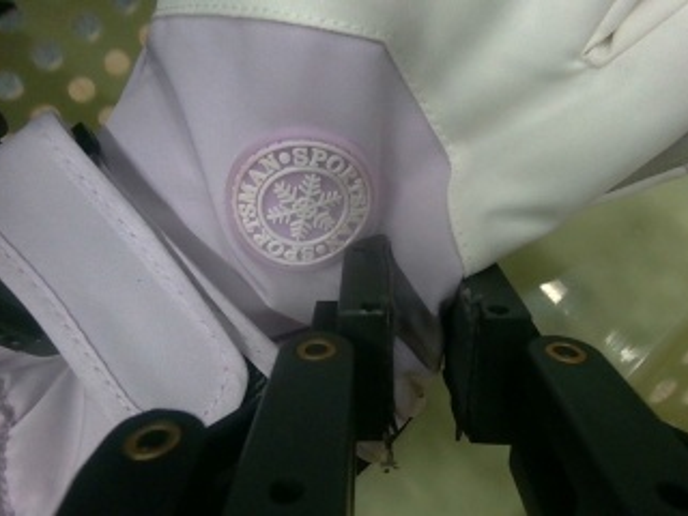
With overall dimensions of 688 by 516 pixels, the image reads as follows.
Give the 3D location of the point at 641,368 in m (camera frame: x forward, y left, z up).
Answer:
(0.141, -0.093, -0.035)

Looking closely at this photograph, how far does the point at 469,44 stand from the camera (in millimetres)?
82

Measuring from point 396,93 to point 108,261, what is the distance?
58mm

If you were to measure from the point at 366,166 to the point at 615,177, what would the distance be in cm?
4.6

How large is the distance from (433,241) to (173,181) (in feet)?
0.164

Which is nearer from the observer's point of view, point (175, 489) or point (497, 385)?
point (175, 489)

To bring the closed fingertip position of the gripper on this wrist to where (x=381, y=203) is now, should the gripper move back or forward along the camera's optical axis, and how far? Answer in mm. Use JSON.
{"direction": "back", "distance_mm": 23}

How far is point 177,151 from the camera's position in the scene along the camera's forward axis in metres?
0.089

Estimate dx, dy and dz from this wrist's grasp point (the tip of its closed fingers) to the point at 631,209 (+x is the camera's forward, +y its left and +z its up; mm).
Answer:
(45, -85, 23)

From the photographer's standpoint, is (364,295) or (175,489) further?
(364,295)

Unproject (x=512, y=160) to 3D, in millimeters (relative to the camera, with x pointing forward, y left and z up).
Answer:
(83, -31, 18)

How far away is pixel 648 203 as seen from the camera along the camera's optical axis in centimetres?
15.7

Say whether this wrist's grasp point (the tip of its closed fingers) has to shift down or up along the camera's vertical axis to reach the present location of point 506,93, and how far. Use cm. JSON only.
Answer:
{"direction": "up", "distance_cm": 3.6}

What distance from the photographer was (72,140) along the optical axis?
82 millimetres

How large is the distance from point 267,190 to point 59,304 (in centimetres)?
4.1

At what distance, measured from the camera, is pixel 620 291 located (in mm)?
149

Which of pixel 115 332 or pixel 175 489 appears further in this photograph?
pixel 115 332

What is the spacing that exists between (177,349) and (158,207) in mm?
27

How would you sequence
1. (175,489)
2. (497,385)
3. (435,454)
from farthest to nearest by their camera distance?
(435,454), (497,385), (175,489)

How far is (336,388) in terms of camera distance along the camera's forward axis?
62 millimetres

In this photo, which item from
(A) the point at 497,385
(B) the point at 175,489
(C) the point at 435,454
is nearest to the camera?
(B) the point at 175,489

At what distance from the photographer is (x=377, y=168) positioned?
0.086 m

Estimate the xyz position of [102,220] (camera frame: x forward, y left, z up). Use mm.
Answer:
(82, 41, 6)

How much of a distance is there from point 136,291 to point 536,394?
0.218 feet

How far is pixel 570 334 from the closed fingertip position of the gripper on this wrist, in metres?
0.071

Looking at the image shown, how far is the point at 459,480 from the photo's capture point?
139 mm

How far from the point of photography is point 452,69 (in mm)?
83
